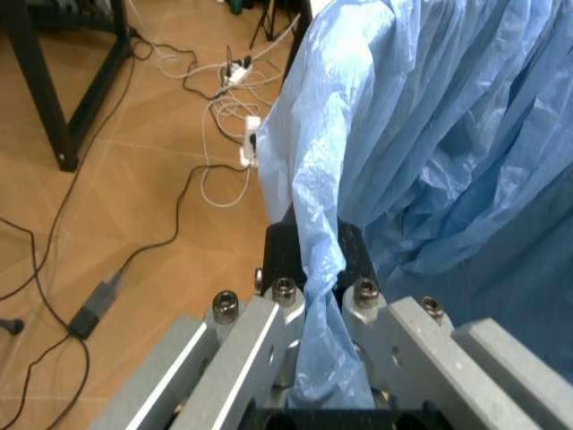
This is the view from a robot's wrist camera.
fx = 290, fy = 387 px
farther one between the surface at (216, 179) and the light-blue bag @ (430, 160):
surface at (216, 179)
real distance the surface at (158, 56) to the light-blue bag @ (430, 160) (metres):
1.76
the surface at (158, 56) z distance from camera (metres):
1.61
depth to the surface at (129, 230) (metres):
1.02
distance camera to the surface at (274, 81) (metres):
1.71
